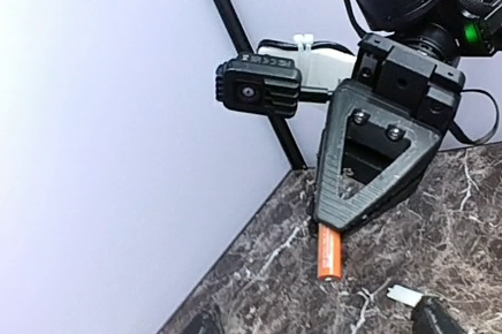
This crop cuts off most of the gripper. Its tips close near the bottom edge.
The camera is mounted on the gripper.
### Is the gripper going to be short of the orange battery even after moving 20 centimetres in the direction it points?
No.

